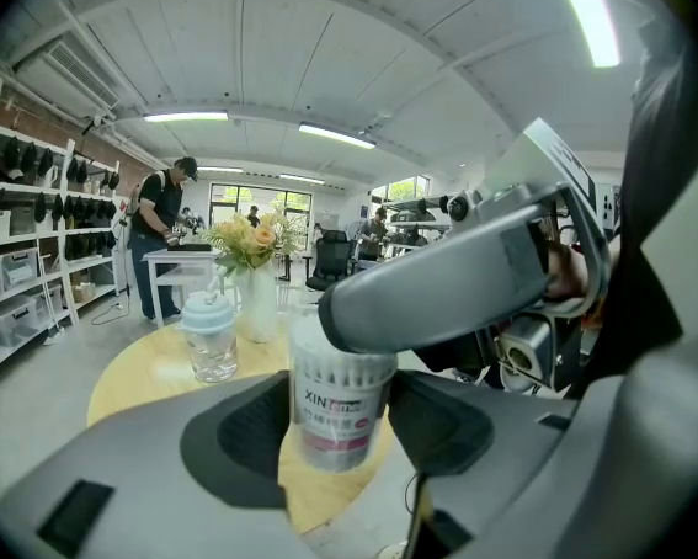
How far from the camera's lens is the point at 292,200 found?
16.747ft

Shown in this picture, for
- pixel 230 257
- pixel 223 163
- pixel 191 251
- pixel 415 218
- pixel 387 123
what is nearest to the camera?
pixel 230 257

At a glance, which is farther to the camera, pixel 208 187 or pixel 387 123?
pixel 208 187

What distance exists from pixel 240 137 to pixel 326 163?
79.44 inches

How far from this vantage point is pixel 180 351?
0.301m

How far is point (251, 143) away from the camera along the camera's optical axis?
3006 mm

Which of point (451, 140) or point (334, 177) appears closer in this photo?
point (451, 140)

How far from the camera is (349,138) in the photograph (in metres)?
2.333

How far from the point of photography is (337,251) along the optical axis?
2536 mm

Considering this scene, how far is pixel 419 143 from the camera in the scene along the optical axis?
279.3cm

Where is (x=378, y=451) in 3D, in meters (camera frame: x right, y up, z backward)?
(0.045, -0.237, -0.202)

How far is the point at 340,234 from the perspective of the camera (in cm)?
254.4

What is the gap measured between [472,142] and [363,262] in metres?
2.774

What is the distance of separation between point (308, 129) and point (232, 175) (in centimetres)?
353.3

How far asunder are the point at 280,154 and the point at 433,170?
3.362 m

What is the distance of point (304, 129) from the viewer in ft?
6.979

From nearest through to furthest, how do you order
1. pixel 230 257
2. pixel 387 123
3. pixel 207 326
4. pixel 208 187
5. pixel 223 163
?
pixel 207 326
pixel 230 257
pixel 387 123
pixel 223 163
pixel 208 187

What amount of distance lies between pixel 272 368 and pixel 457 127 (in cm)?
344.3

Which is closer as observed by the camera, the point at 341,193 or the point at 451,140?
the point at 451,140

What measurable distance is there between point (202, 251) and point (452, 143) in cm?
387.2

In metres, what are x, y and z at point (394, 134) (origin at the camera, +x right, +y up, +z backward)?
(0.797, 2.421, -2.641)

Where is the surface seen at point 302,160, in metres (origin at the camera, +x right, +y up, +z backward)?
(-1.092, 2.890, -3.966)

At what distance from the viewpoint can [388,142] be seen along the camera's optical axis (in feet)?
9.559
